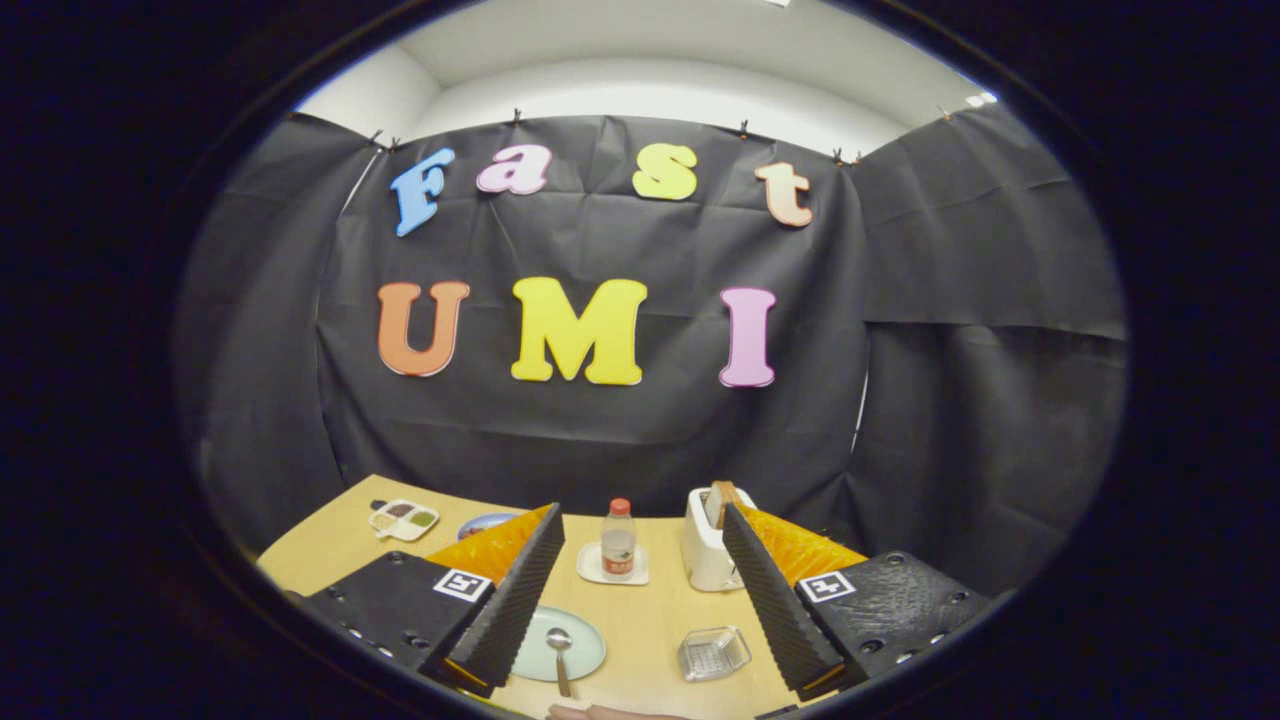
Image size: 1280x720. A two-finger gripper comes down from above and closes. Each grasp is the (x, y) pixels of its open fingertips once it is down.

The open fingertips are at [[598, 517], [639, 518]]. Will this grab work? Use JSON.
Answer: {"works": true}

